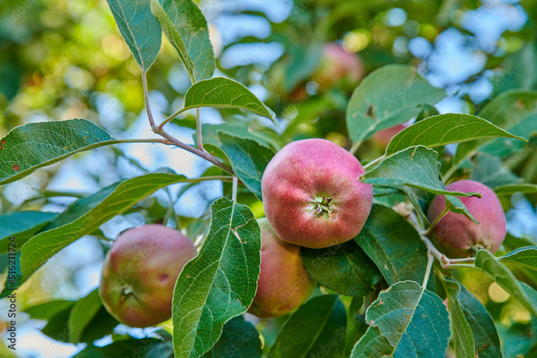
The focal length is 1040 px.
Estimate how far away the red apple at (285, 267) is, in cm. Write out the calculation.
Endpoints: (265, 218), (255, 315)
Real span ≈ 5.2 cm
Span in pixels = √((265 − 255)² + (315 − 218)²) = 98 px
Distance from the camera = focal length × real span ÷ span in pixels = 1040 × 5.2 ÷ 98 = 55.2 cm
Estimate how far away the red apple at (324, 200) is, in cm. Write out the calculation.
Endpoints: (261, 193), (373, 193)
Real span ≈ 5.5 cm
Span in pixels = 373 − 261 = 112 px
Distance from the camera = focal length × real span ÷ span in pixels = 1040 × 5.5 ÷ 112 = 51.1 cm
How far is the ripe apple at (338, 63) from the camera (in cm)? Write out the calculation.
Endpoints: (313, 76), (362, 76)
Real span ≈ 4.5 cm
Span in pixels = 362 − 313 = 49 px
Distance from the camera = focal length × real span ÷ span in pixels = 1040 × 4.5 ÷ 49 = 95.5 cm
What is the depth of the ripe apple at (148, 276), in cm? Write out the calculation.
Endpoints: (163, 225), (122, 323)
Real span ≈ 5.8 cm
Span in pixels = √((163 − 122)² + (323 − 225)²) = 106 px
Distance from the camera = focal length × real span ÷ span in pixels = 1040 × 5.8 ÷ 106 = 56.9 cm
